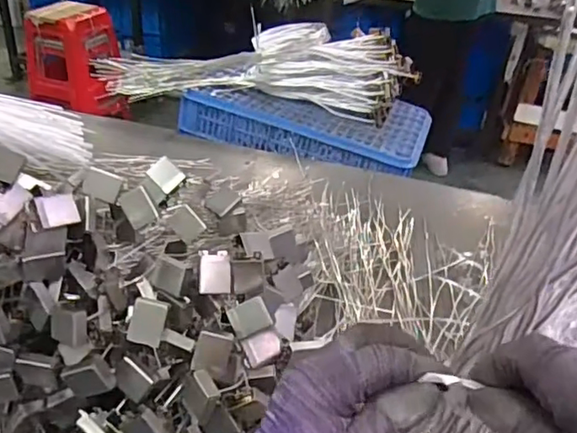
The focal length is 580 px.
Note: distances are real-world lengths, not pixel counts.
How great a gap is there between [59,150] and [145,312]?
35.5 centimetres

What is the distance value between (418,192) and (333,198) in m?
0.190

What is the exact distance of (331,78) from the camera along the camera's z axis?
1.432 meters

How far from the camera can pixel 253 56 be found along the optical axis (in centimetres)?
143.0

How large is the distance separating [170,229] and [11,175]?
143 millimetres

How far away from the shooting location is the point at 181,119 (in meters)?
1.401

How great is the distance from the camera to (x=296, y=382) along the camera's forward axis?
29.7 cm

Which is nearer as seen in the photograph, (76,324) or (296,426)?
(296,426)

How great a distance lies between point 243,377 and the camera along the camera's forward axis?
46.9 cm

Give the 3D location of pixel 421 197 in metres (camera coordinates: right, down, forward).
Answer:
(0.256, -0.036, 1.107)

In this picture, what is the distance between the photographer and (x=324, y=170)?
3.887 ft

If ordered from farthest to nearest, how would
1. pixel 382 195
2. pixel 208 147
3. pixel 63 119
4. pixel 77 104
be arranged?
pixel 77 104 → pixel 208 147 → pixel 382 195 → pixel 63 119

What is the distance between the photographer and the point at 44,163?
2.286ft

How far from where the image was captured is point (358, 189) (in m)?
1.105

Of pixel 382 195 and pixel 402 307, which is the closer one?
pixel 402 307

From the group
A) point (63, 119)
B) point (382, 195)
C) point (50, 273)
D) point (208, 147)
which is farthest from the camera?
point (208, 147)

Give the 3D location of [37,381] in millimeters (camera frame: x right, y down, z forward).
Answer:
(-205, 135, 471)

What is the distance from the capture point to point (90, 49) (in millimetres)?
2582

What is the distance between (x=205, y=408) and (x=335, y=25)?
239.2cm

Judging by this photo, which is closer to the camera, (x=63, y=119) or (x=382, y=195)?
(x=63, y=119)

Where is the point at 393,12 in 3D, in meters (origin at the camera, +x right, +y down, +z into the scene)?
(0.458, -0.887, 2.504)

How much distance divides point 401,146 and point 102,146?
66.1cm

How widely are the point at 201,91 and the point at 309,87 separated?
0.271 m
